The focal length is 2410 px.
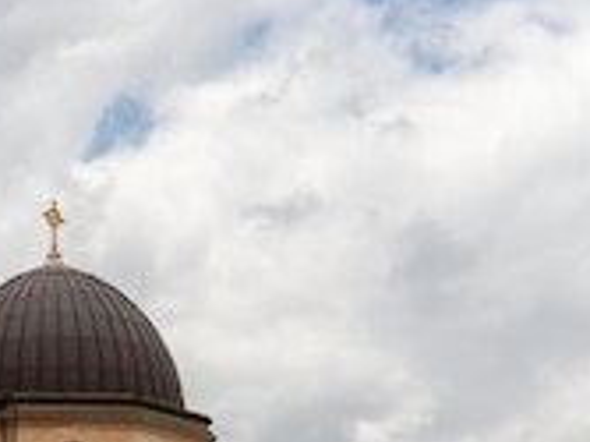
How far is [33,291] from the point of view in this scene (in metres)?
62.8

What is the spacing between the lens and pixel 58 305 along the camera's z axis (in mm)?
62076

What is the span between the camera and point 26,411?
2372 inches

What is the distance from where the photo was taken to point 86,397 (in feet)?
198

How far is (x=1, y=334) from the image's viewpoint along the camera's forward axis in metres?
61.8

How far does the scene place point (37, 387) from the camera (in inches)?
2391
